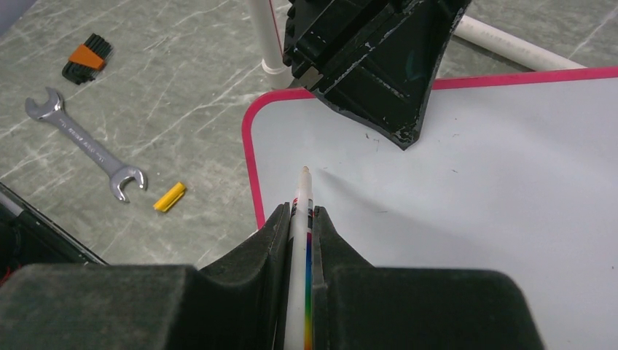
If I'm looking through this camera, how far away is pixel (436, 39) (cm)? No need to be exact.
Approximately 14 centimetres.
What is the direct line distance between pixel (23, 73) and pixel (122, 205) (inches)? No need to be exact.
Approximately 11 inches.
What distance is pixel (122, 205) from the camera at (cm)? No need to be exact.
Approximately 39 centimetres.
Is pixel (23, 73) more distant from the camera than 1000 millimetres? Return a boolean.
False
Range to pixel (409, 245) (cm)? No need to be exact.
Approximately 22 centimetres.
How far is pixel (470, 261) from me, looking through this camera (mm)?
Approximately 218 millimetres.
